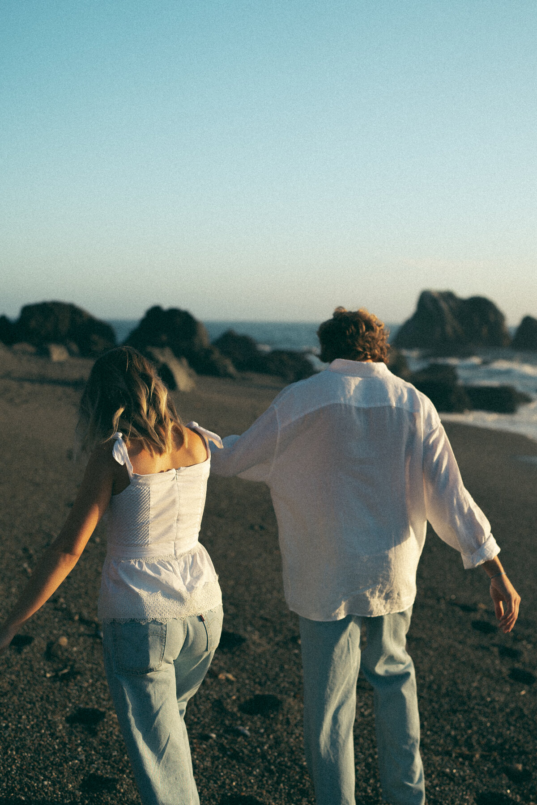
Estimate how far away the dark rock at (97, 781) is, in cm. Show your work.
Edges: (81, 783), (117, 783)
Physical size: about 13.6 cm
Size in the image = 117 - 81 = 36 px
Focal length: about 630 px
Distance = focal length * physical size / size in the image = 630 * 13.6 / 36 = 238.0 cm
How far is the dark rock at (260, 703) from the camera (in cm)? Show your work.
Edges: (240, 704), (281, 706)
Physical size: about 19.6 cm
Size in the image = sqrt((281 - 240)^2 + (706 - 704)^2) = 41 px
Distance = focal length * physical size / size in the image = 630 * 19.6 / 41 = 301.2 cm
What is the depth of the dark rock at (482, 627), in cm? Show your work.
Edges: (471, 621), (496, 631)
Physical size: about 16.8 cm
Size in the image = sqrt((496 - 471)^2 + (631 - 621)^2) = 27 px
Distance = focal length * physical size / size in the image = 630 * 16.8 / 27 = 392.0 cm
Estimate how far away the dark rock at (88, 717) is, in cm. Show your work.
Edges: (69, 715), (104, 718)
Physical size: about 15.3 cm
Size in the image = sqrt((104 - 69)^2 + (718 - 715)^2) = 35 px
Distance = focal length * physical size / size in the image = 630 * 15.3 / 35 = 275.4 cm
